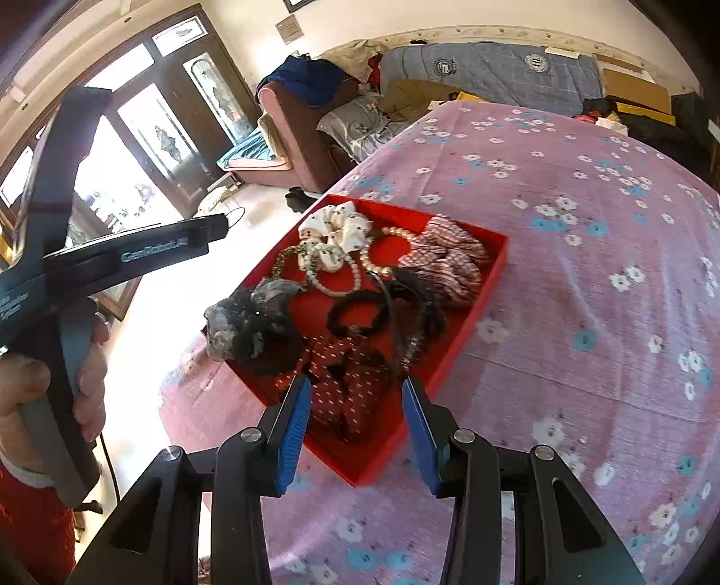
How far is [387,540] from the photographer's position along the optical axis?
5.76 inches

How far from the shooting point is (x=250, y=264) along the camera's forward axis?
1770mm

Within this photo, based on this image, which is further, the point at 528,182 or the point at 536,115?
the point at 536,115

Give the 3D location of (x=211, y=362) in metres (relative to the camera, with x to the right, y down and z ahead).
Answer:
(-0.169, 0.062, 0.291)

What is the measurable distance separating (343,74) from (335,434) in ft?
6.679

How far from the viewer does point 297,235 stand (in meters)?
0.326

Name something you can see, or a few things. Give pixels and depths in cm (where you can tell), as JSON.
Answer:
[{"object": "white spotted scrunchie", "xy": [338, 225], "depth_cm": 30.6}, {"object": "purple flowered cloth", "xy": [608, 225]}, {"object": "grey-black sheer scrunchie", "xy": [245, 322], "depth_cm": 24.3}, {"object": "red-and-white checked scrunchie", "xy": [446, 261], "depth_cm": 22.7}, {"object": "red tray", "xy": [488, 288], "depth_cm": 20.5}, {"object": "pearl bracelet", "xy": [375, 268]}]

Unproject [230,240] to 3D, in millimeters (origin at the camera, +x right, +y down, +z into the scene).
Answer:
(-1038, -581, 2079)

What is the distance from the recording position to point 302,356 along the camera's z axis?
22.1 centimetres

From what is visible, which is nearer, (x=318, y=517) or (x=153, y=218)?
(x=318, y=517)

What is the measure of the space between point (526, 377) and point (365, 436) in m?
0.134

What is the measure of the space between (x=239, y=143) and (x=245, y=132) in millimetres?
532

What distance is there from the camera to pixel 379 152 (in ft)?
1.420

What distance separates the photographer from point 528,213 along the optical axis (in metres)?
0.265

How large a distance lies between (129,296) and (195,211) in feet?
4.427

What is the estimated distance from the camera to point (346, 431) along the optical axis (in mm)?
187

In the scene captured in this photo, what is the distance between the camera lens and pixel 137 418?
137.9 centimetres

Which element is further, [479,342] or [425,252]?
[425,252]
